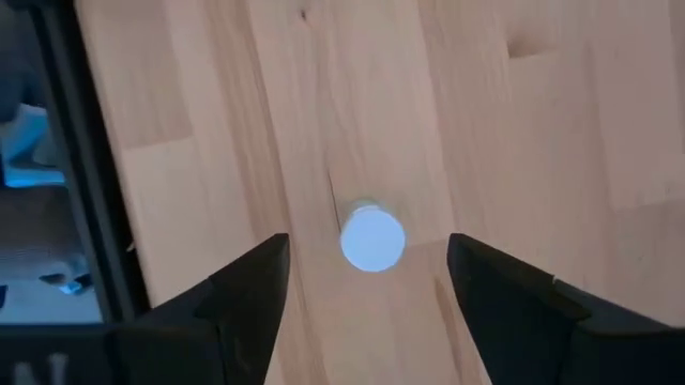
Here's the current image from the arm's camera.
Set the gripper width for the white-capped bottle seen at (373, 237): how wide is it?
The real-world width of the white-capped bottle seen at (373, 237) is close to 27 mm.
